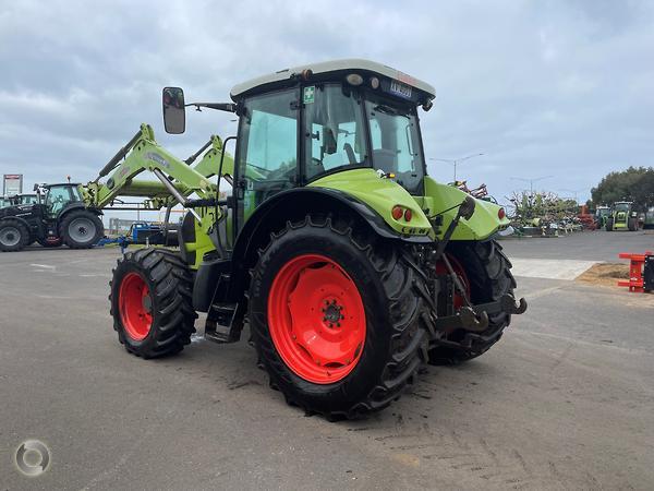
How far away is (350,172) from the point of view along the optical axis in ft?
12.7

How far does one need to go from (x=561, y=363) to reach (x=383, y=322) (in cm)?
289

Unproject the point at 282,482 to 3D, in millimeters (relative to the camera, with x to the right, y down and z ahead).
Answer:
(-237, 1274, 2697)

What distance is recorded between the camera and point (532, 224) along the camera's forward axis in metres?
37.5

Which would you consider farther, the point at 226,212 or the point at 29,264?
the point at 29,264

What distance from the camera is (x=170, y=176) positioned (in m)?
5.83

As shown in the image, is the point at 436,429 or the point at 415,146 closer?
the point at 436,429

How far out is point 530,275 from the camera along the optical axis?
13.0 metres

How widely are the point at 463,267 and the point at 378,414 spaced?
174 centimetres

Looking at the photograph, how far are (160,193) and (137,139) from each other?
0.99 metres

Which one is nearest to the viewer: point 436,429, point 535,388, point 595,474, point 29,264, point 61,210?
point 595,474

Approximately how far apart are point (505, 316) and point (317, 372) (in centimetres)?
192

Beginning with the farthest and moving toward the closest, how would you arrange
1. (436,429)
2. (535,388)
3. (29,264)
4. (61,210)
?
1. (61,210)
2. (29,264)
3. (535,388)
4. (436,429)

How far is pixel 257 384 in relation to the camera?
4.23 metres

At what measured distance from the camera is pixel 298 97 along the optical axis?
412 centimetres

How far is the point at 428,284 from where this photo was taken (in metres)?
3.80

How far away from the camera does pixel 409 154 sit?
15.1 feet

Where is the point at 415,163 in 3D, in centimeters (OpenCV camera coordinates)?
(83, -77, 469)

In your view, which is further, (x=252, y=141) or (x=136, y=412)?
(x=252, y=141)

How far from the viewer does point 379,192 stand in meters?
3.44

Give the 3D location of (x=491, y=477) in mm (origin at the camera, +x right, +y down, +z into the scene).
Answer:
(910, 1285, 2785)

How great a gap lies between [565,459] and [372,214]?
188cm

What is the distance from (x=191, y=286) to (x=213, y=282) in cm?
57
